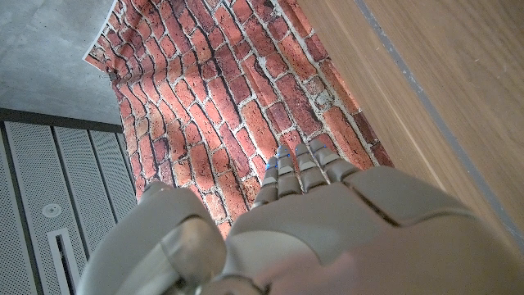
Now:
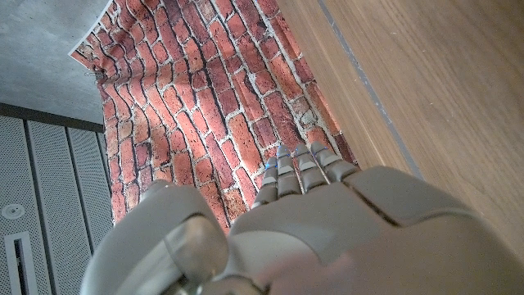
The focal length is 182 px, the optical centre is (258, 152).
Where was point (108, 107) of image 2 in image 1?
[124, 107]
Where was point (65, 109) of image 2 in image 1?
[86, 113]
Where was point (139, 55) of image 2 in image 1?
[148, 51]
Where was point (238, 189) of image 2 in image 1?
[256, 177]
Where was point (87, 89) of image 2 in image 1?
[103, 92]
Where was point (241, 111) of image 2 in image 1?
[254, 97]
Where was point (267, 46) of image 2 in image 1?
[275, 26]
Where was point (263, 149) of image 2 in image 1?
[278, 134]
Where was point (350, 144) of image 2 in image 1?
[371, 122]
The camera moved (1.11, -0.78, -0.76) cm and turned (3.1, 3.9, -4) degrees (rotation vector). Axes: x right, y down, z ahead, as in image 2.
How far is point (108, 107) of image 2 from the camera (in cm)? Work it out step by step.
Same point in image 1: (124, 107)
Lens distortion: small
Corrected for the turn = (124, 107) rotated by (-3.1, -3.9, 4) degrees = (109, 105)
Disparity in y = 105 - 107 = -2 px, too small to triangulate
Depth by eye ~ 85.6 cm
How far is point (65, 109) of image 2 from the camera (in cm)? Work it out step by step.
Same point in image 1: (86, 113)
Lens distortion: small
Corrected for the turn = (86, 113) rotated by (-3.1, -3.9, 4) degrees = (66, 108)
Disparity in x = 66 - 65 = 1 px, too small to triangulate
Depth by eye ~ 126.3 cm
